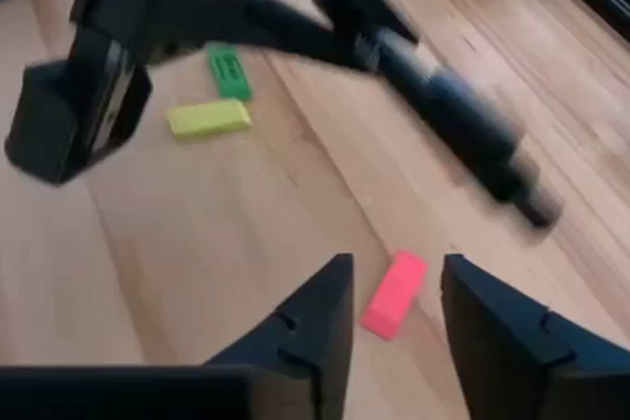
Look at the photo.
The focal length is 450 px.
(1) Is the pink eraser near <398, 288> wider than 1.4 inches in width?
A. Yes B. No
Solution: B
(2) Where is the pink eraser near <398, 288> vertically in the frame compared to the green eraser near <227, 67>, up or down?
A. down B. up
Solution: A
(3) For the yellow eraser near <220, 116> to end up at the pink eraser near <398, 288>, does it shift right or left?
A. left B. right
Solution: B
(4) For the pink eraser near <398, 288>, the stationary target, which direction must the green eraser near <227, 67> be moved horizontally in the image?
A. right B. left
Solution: A
